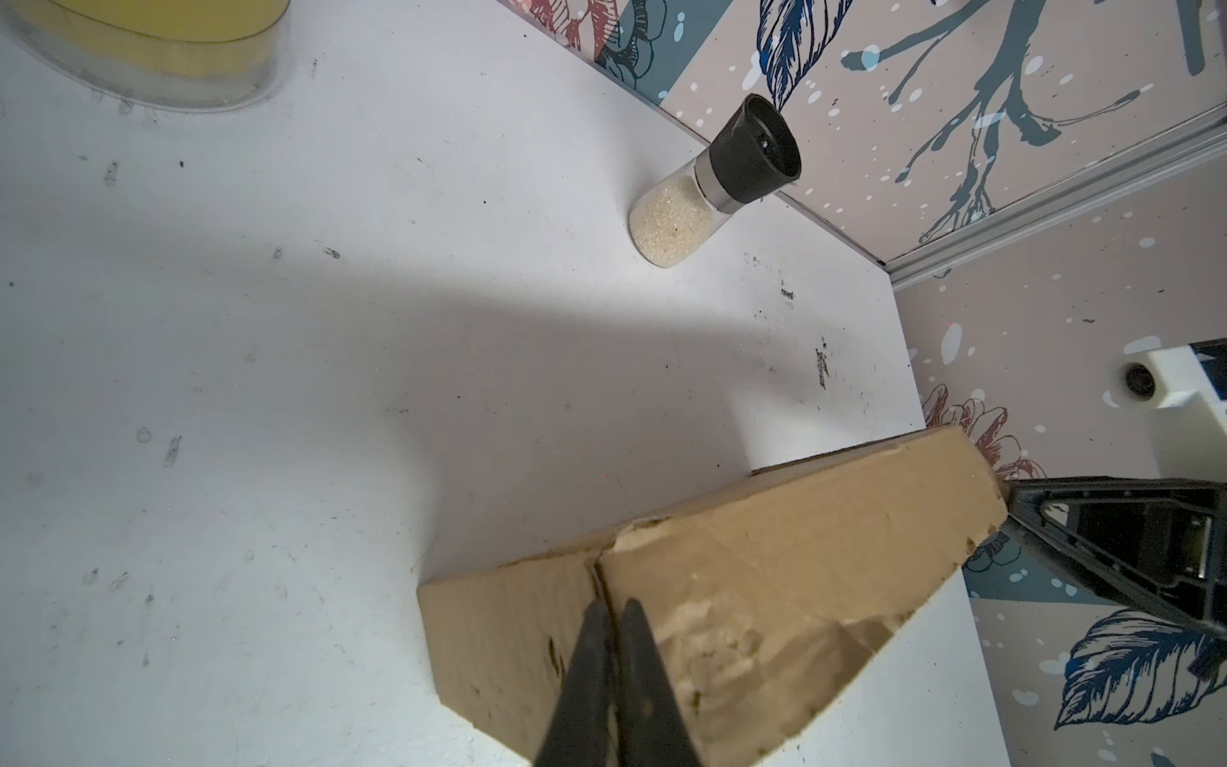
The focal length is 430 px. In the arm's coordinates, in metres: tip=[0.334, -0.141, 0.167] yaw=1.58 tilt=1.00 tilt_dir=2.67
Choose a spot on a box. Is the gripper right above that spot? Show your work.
Box: at (764, 564)
Spot straight below the gripper: (538, 610)
Offset right in the image ~ 0.051 m
Offset up in the image ~ 0.011 m
Image right, in the arm's axes = (cos(yaw), sin(yaw)) = (cos(1.58), sin(1.58)) = (-0.009, 1.000)
Image up, in the arm's axes = (-sin(yaw), cos(yaw)) = (-1.000, -0.009)
Move = offset right * image right + offset up * image up = 0.051 * (-0.009, 1.000) + 0.011 * (-1.000, -0.009) = (-0.011, 0.051) m
Goal = tip + move = (0.334, -0.141) + (-0.011, 0.051) = (0.323, -0.090) m
Distance to move = sqrt((-0.011)**2 + 0.051**2) = 0.052 m
Lined up (within 0.02 m)? 0.052 >= 0.02, so no
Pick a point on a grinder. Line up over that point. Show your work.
Grinder: at (717, 179)
Spot straight below the gripper: (538, 610)
Offset right in the image ~ 0.145 m
Offset up in the image ~ 0.247 m
Image right, in the arm's axes = (cos(yaw), sin(yaw)) = (cos(1.58), sin(1.58)) = (-0.009, 1.000)
Image up, in the arm's axes = (-sin(yaw), cos(yaw)) = (-1.000, -0.009)
Move = offset right * image right + offset up * image up = 0.145 * (-0.009, 1.000) + 0.247 * (-1.000, -0.009) = (-0.248, 0.143) m
Goal = tip + move = (0.334, -0.141) + (-0.248, 0.143) = (0.086, 0.002) m
Distance to move = sqrt((-0.248)**2 + 0.143**2) = 0.286 m
Lined up to begin with (within 0.02 m)? 0.286 >= 0.02, so no
